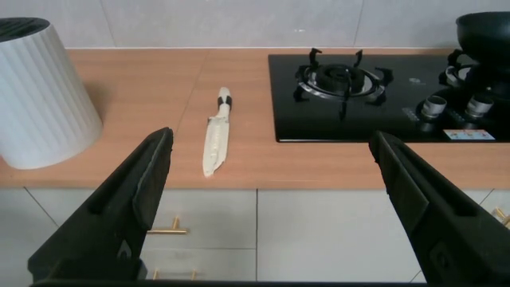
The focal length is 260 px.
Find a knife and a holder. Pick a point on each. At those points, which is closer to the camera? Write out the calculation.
Knife: pixel (217, 143), depth ≈ 48.7 cm
Holder: pixel (40, 95), depth ≈ 39.1 cm
Comparison: 39.1 < 48.7
Answer: holder
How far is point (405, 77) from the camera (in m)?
0.74
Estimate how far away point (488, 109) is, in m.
0.55
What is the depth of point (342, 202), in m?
0.50
